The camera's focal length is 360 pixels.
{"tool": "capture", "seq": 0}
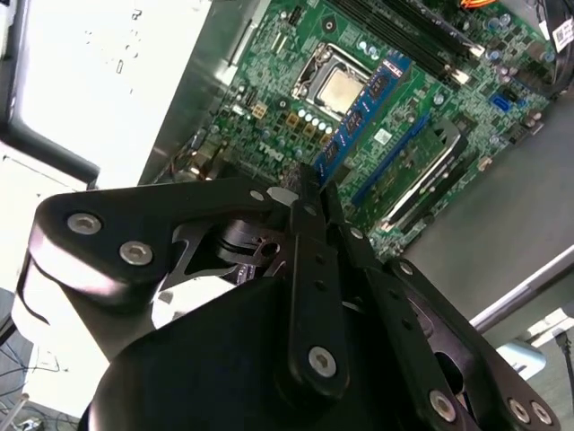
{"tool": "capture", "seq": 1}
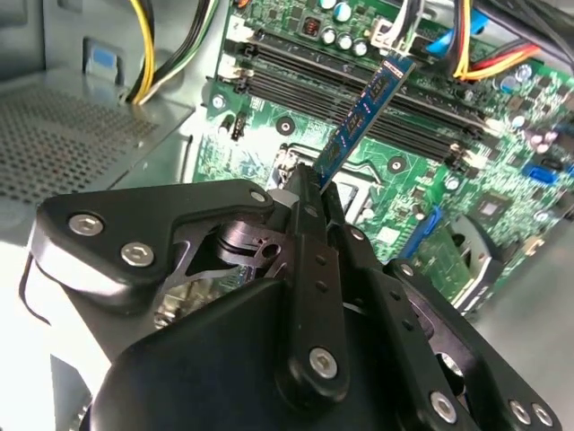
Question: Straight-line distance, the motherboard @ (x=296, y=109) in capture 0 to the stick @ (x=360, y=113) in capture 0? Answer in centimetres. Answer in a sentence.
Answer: I'd say 18.9 cm.

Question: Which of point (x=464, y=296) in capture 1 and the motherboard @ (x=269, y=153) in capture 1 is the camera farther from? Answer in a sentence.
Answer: That would be the motherboard @ (x=269, y=153) in capture 1.

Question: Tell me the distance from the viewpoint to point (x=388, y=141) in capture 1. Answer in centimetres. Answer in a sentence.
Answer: It's about 21.8 cm away.

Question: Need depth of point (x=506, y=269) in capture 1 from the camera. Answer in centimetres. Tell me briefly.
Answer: Roughly 26.2 cm from the viewpoint.

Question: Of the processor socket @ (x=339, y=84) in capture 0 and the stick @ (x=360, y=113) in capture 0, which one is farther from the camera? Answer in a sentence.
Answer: The processor socket lies farther out.

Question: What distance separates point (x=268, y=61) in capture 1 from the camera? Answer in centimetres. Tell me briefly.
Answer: About 19.8 cm from the camera.

